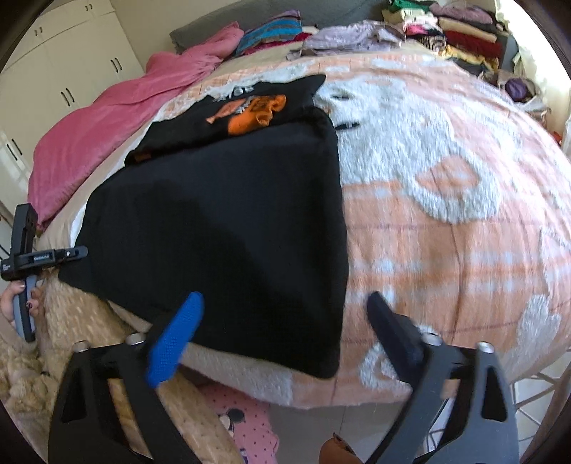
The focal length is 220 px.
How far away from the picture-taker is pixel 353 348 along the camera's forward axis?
0.113 metres

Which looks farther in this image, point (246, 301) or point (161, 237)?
point (161, 237)

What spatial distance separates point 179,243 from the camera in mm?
175

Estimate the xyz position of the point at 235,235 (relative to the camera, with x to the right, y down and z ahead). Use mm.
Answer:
(-35, 1, 159)

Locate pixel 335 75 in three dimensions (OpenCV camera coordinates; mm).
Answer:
(110, -340, 369)

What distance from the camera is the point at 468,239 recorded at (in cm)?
11.0

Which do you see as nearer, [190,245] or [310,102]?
[190,245]

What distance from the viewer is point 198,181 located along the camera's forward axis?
199 millimetres

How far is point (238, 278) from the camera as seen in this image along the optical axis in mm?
145

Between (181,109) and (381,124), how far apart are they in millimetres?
568

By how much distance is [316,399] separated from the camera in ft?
0.393

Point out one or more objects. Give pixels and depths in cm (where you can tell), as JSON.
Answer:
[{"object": "black shirt", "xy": [221, 221], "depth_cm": 16.7}, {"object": "pink cover", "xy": [106, 121]}]

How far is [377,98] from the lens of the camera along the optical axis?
0.262 metres

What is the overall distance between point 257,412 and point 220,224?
32.0 cm

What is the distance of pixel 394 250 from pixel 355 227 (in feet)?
0.105

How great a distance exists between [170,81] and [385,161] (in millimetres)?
1111

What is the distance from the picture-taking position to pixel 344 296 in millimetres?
123

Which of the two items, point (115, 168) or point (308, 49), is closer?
point (115, 168)
